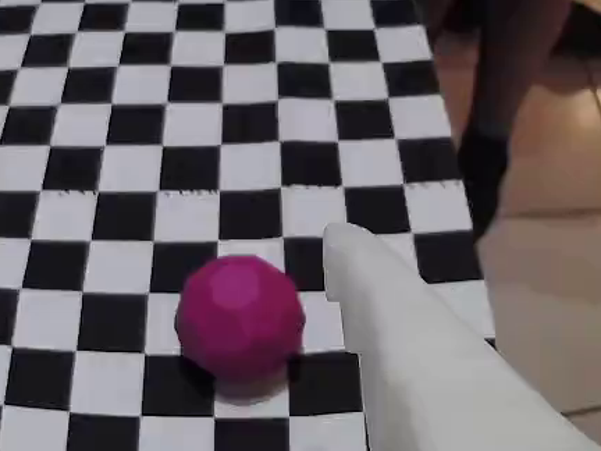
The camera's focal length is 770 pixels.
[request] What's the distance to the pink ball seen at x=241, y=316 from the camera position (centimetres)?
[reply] 18.0 centimetres.
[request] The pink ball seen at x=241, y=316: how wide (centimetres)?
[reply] 3.2 centimetres.
